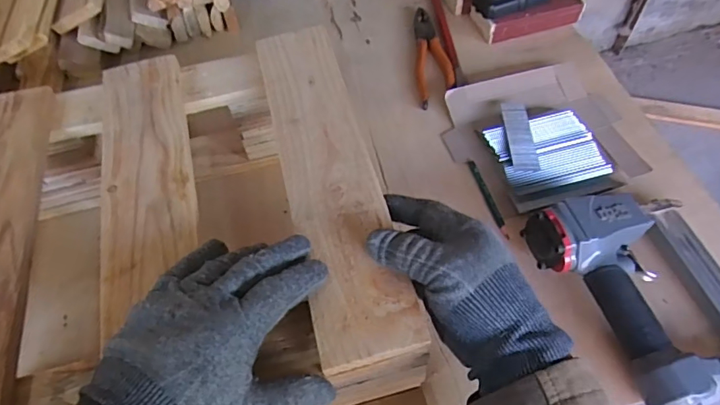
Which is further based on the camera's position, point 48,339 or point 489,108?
point 489,108

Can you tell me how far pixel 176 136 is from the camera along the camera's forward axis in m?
0.431

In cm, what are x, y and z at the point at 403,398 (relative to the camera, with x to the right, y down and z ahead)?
(3.8, 16.9, 41.3)

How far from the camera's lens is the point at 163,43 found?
0.698m

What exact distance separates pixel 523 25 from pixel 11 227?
636 mm

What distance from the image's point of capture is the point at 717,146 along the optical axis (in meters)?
1.230

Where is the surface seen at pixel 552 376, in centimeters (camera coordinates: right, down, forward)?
(11.5, 10.4, 28.5)

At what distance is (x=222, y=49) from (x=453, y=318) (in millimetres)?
572

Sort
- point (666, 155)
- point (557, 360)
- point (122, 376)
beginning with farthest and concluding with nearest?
point (666, 155)
point (557, 360)
point (122, 376)

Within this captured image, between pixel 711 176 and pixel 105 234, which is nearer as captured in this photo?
pixel 105 234

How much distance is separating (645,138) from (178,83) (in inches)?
20.79

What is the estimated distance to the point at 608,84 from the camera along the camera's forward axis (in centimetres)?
61.1

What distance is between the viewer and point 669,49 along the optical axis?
142.7 centimetres

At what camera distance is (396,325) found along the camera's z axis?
0.328 metres

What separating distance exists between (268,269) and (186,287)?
2.11 inches

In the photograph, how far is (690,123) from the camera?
1.245 meters

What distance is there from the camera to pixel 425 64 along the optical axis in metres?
0.649

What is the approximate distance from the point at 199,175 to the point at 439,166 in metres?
0.282

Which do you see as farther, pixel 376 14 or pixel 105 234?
pixel 376 14

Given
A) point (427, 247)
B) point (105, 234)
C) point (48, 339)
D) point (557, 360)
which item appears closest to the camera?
point (557, 360)

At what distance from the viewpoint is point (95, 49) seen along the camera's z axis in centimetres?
66.8

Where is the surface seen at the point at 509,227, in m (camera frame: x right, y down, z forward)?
(0.160, 0.027, 0.512)

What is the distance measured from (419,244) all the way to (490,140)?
26.4 cm
